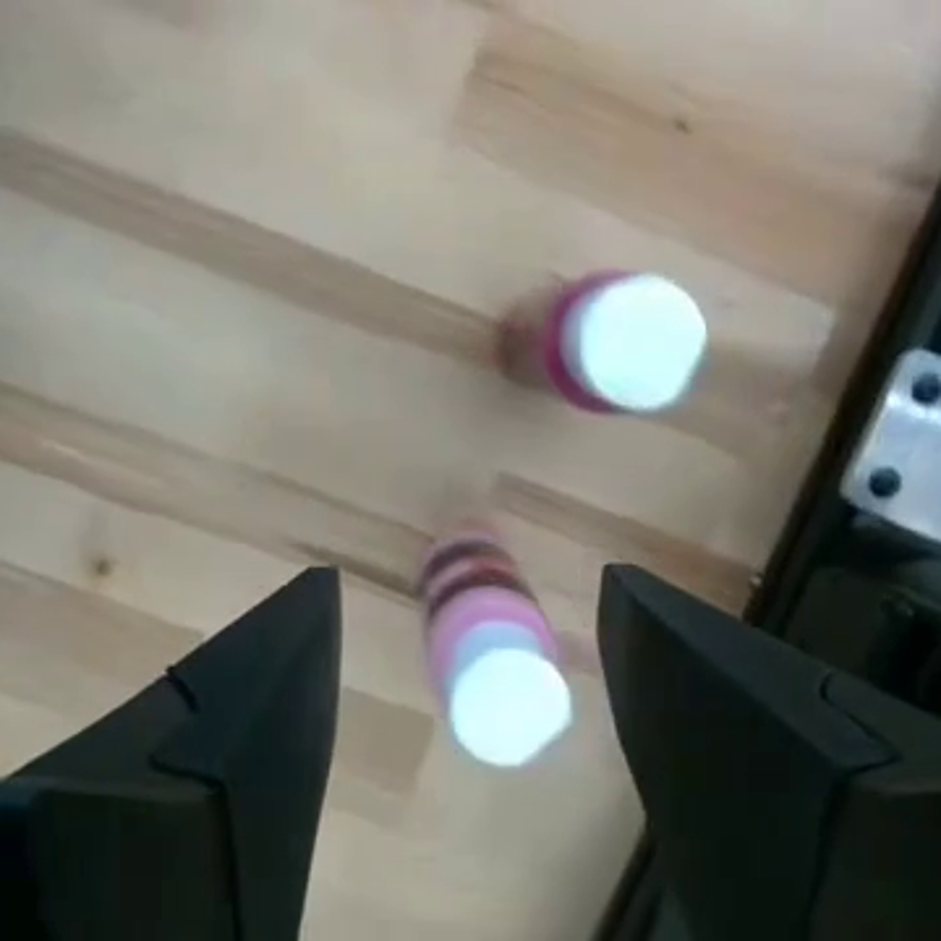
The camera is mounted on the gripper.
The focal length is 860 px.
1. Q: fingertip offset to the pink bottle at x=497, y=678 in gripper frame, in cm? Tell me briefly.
0.8 cm to the right, 5.3 cm down and 6.1 cm forward, relative to the hand.
